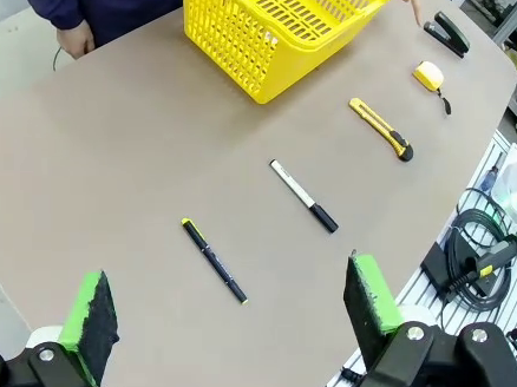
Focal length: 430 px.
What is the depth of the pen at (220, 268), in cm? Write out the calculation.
True size ≈ 13.4 cm
Edges: (183, 218), (245, 302)
Apparent size = √((245 - 183)² + (302 - 218)²) = 104 px
Distance from the camera = focal length × true size / apparent size = 430 × 13.4 / 104 = 55.4 cm
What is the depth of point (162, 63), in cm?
67.4
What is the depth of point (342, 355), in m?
0.495
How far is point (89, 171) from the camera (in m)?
0.565
